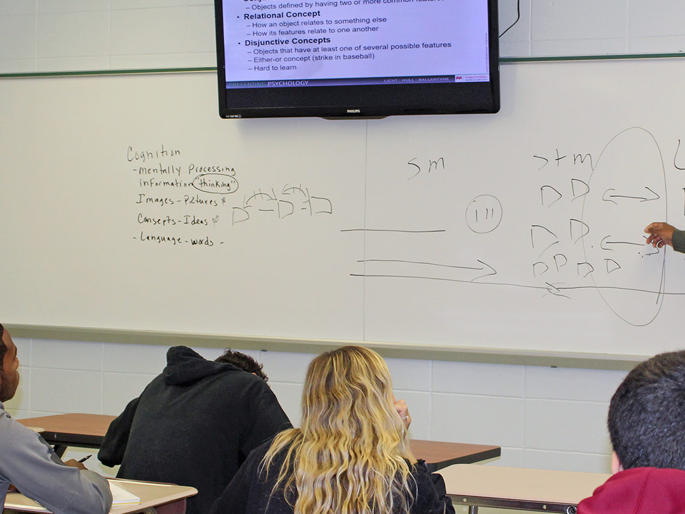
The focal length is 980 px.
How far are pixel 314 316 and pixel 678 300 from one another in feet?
5.30

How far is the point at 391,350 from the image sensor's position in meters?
4.30

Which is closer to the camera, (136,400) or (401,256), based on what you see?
(136,400)

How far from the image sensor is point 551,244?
4.06 metres

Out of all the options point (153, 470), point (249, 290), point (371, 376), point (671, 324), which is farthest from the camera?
point (249, 290)

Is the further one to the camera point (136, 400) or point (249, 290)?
point (249, 290)

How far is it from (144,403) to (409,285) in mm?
1657

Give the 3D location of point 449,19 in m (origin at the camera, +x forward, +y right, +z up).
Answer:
(4.07, 0.45, 1.00)

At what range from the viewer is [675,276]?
3.86 meters

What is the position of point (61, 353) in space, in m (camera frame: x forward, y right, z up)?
(4.99, -1.39, -0.48)

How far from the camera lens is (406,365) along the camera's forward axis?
4326 mm

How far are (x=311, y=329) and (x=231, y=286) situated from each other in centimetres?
45

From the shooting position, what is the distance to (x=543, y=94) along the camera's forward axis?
4067mm

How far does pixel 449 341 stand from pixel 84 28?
2387 mm

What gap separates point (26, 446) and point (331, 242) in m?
2.25

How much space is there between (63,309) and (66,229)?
0.40m

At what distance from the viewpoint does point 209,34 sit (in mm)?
4662

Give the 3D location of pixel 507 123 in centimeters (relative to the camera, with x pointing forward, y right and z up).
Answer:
(413, 70, 57)

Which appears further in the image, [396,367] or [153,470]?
[396,367]

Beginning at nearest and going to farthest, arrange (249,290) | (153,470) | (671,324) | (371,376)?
(371,376) < (153,470) < (671,324) < (249,290)

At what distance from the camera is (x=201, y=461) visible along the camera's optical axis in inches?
110

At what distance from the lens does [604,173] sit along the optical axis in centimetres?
397

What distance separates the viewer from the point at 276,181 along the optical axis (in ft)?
14.9
